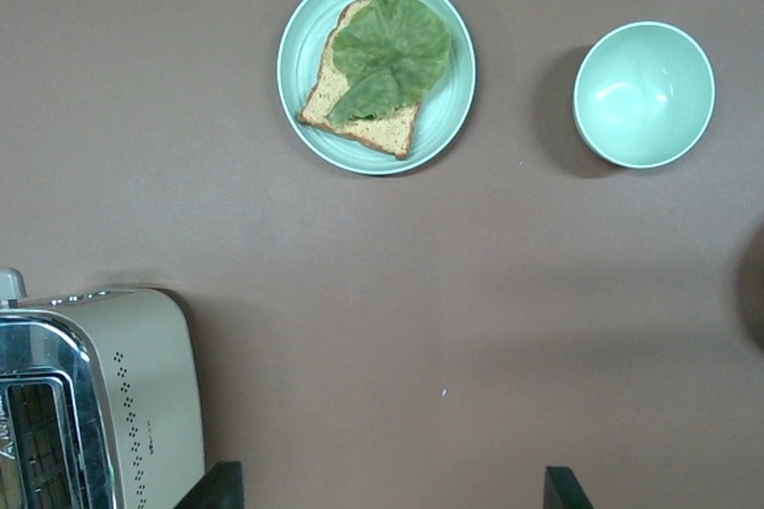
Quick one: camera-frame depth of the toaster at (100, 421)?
About 39.9 cm.
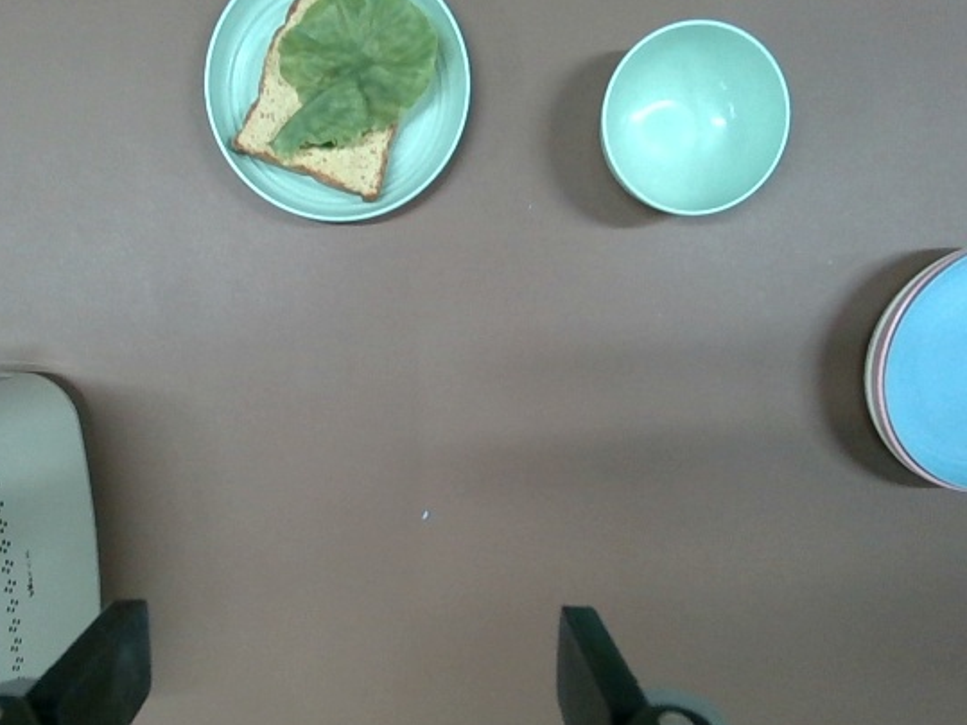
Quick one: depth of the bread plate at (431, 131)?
About 53.3 cm.
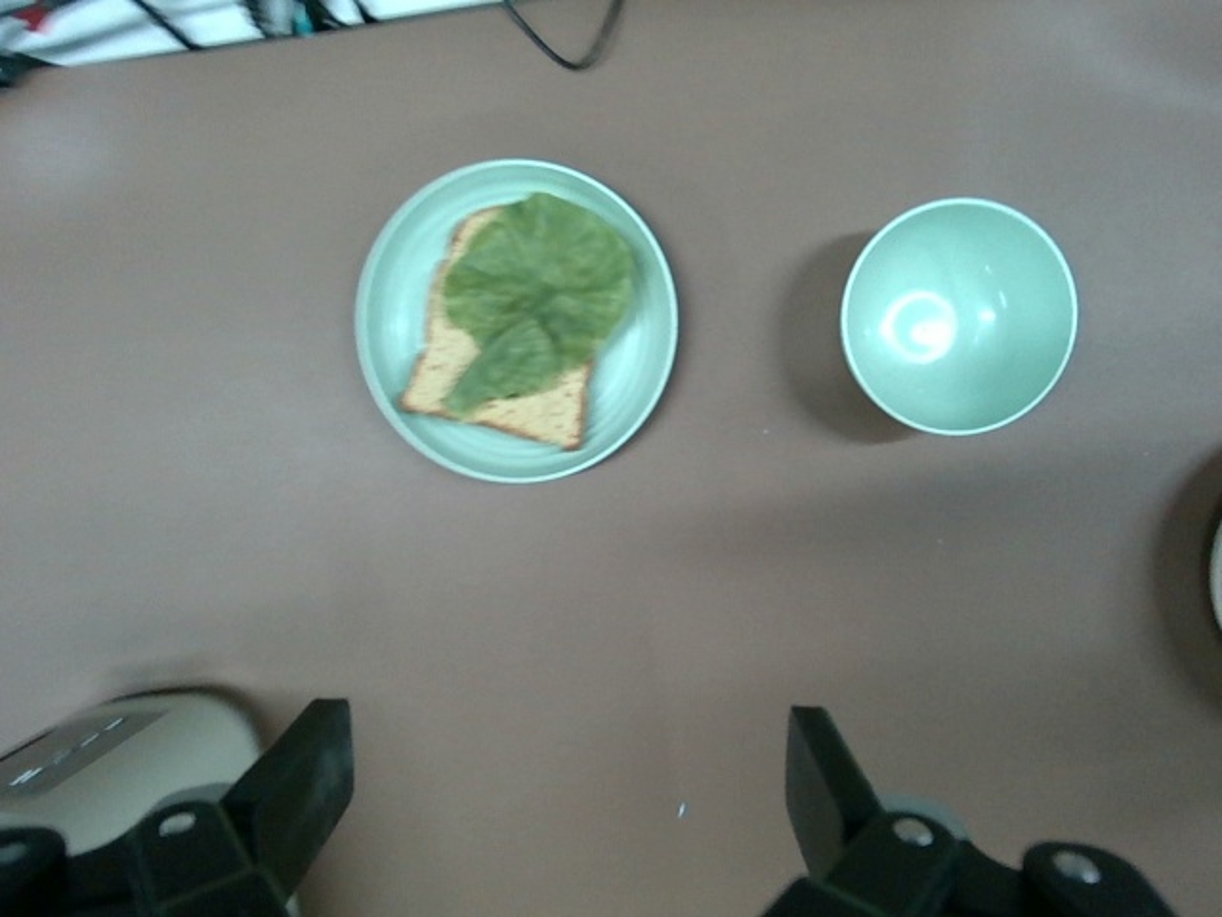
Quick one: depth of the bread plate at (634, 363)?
About 47.0 cm.
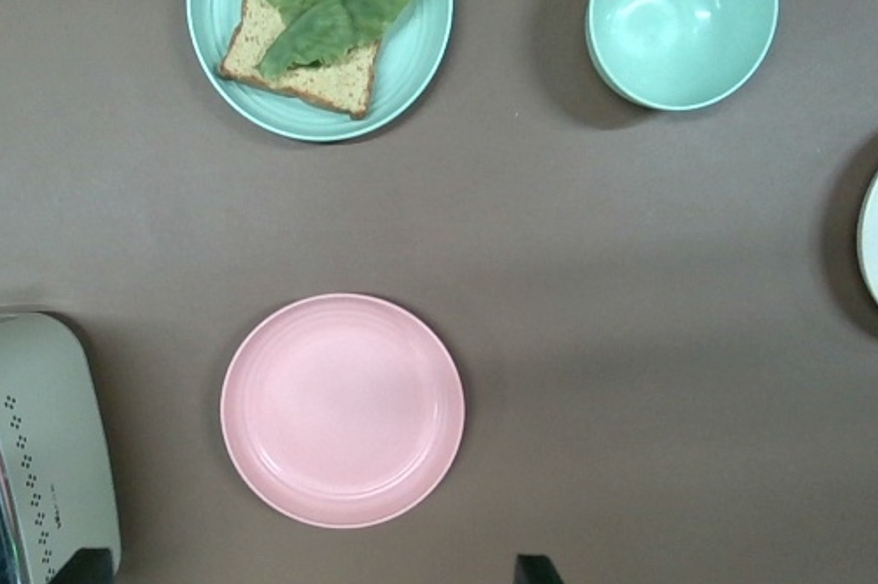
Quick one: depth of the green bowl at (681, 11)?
About 51.2 cm.
